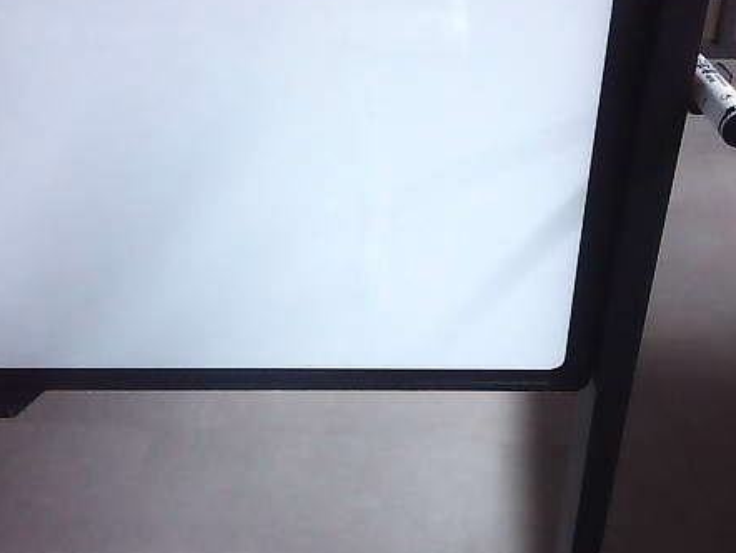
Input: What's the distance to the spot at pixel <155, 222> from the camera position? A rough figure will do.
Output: ~40 cm
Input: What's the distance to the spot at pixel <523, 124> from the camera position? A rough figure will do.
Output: ~36 cm
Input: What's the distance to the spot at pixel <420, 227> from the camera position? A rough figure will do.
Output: ~40 cm
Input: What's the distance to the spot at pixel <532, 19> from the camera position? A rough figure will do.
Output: ~34 cm
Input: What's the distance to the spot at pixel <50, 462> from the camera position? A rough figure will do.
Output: ~140 cm
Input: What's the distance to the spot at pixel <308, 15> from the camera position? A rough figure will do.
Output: ~34 cm
